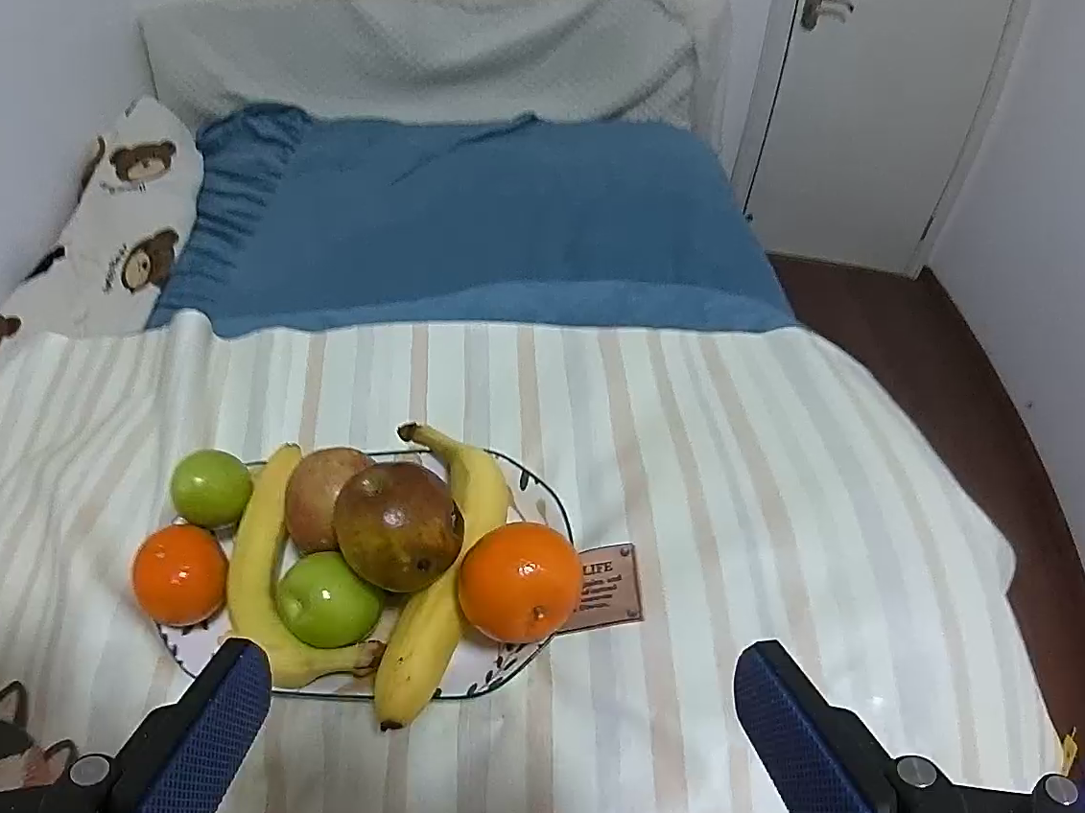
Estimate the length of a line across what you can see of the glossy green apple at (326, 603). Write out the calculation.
True size ≈ 5.4 cm
Edges: (288, 569), (364, 637)
Size in the image = √((364 - 288)² + (637 - 569)²) = 102 px
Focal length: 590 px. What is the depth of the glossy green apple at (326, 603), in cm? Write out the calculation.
Distance = focal length · true size / size in the image = 590 · 5.4 / 102 = 31.2 cm
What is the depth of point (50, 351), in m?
0.434
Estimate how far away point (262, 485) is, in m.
0.351
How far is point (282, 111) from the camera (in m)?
1.267
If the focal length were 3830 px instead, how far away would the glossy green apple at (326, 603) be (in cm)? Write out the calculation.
Distance = focal length · true size / size in the image = 3830 · 5.4 / 102 = 202.8 cm
